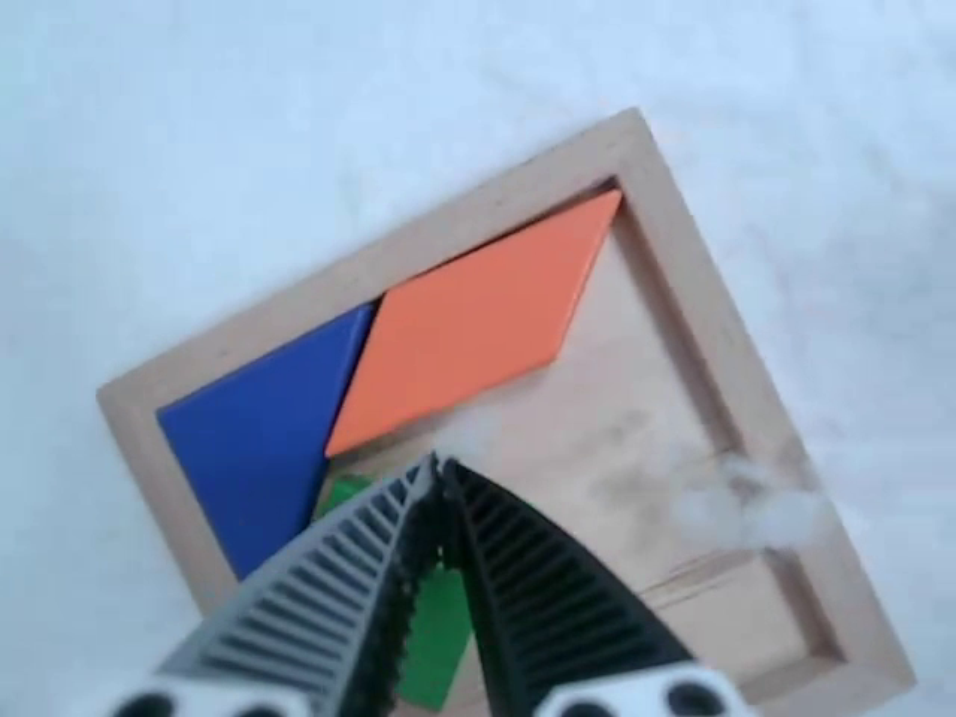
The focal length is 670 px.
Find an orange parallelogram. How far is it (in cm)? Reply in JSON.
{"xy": [480, 321], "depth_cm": 13.8}
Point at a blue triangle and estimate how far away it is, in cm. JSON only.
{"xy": [262, 433], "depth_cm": 14.5}
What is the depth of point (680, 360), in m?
0.141
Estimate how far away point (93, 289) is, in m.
0.148
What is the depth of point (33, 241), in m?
0.149
